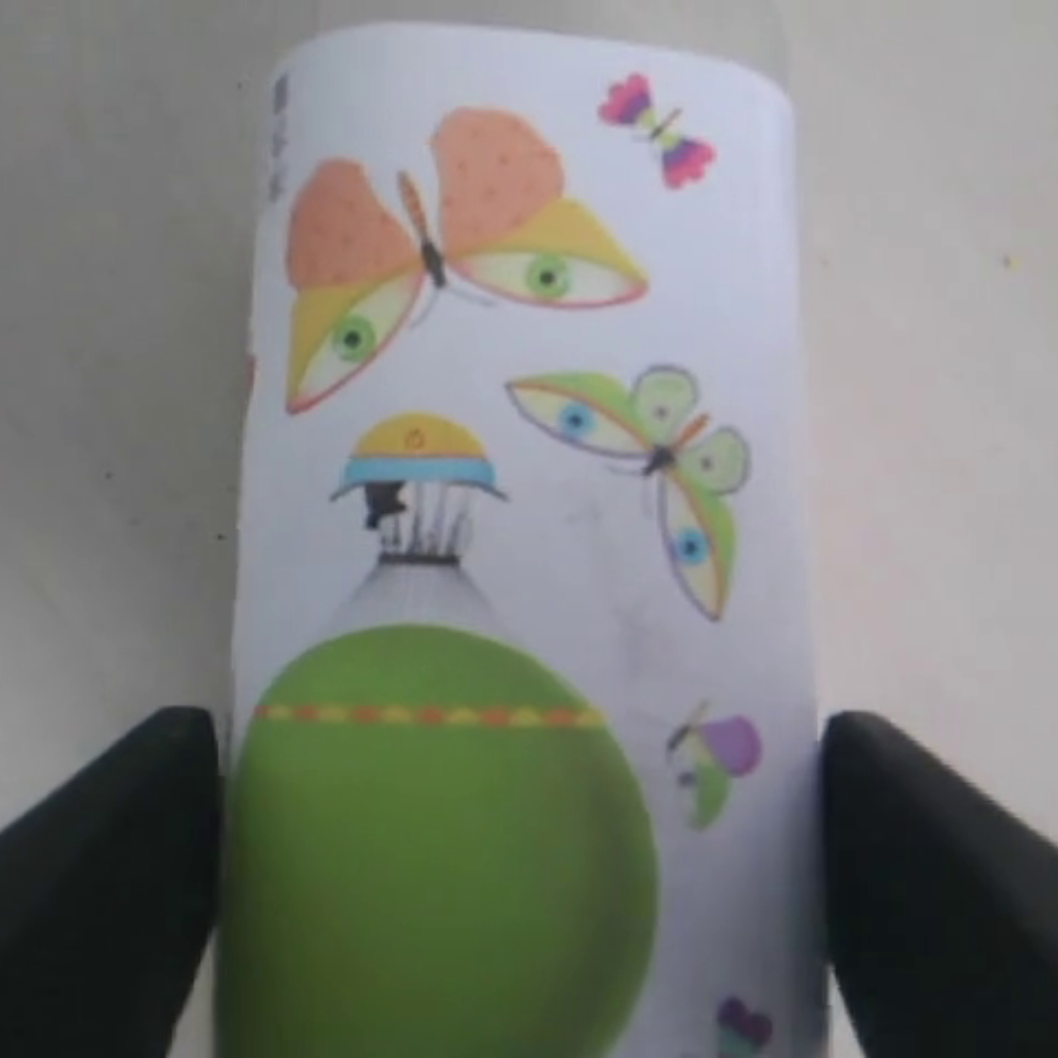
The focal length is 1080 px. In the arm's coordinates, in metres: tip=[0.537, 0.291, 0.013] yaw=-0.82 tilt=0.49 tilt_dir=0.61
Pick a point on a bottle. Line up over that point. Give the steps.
Bottle: pixel (519, 441)
Where the gripper would land: (528, 793)
Offset right in the image ≈ -0.003 m
Offset up in the image ≈ 0.036 m
Image right, in the arm's axes = (cos(yaw), sin(yaw)) = (cos(-0.82), sin(-0.82)) = (0.682, -0.731)
Image up, in the arm's axes = (-sin(yaw), cos(yaw)) = (0.731, 0.682)
Move = offset right · image right + offset up · image up = -0.003 · (0.682, -0.731) + 0.036 · (0.731, 0.682) = (0.024, 0.027) m
New position = tip + move = (0.537, 0.291) + (0.024, 0.027) = (0.561, 0.318) m
Distance to move = √(0.024² + 0.027²) = 0.036 m
Lined up already (within 0.02 m)? 0.036 ≥ 0.02, so no
